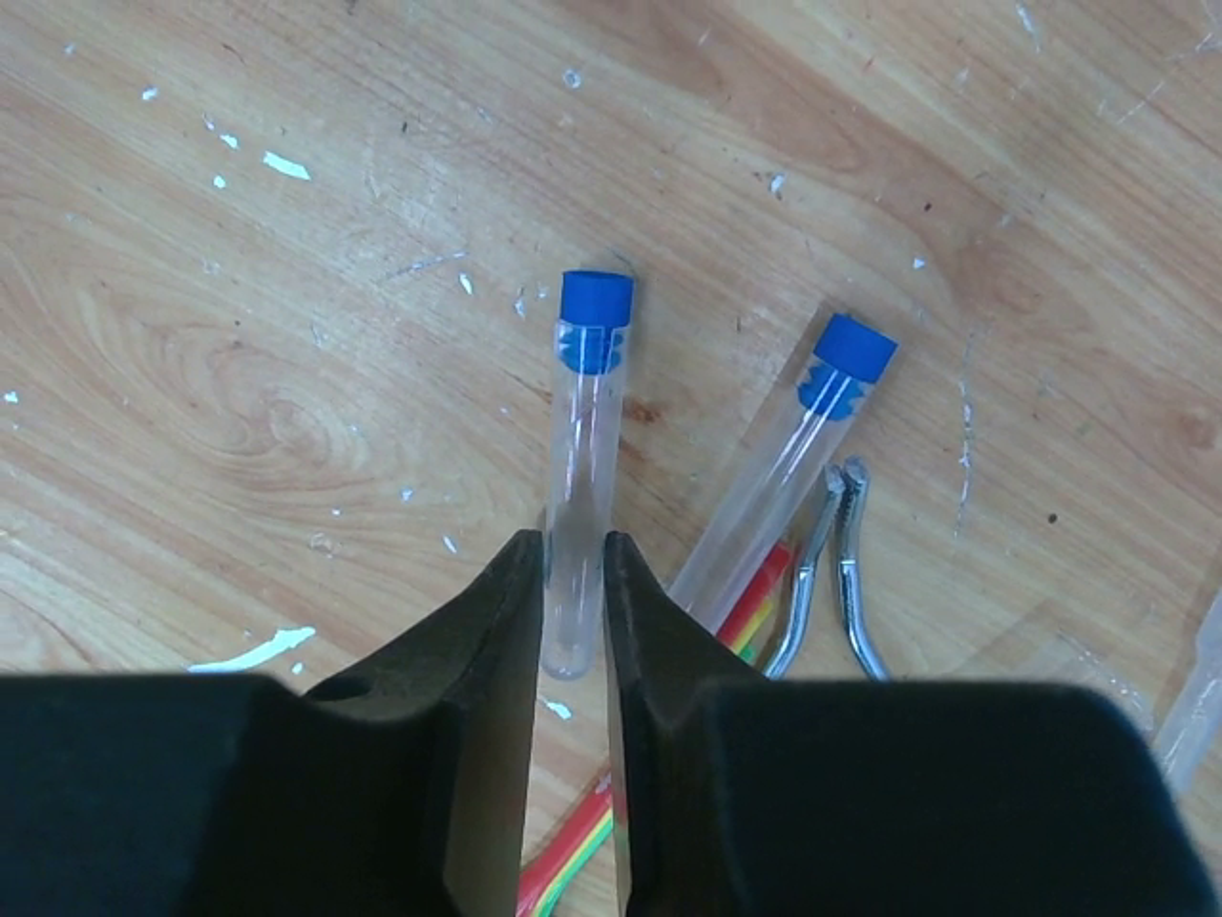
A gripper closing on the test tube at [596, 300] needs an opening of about 1.3 cm.
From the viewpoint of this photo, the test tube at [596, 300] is 13.0 cm away.
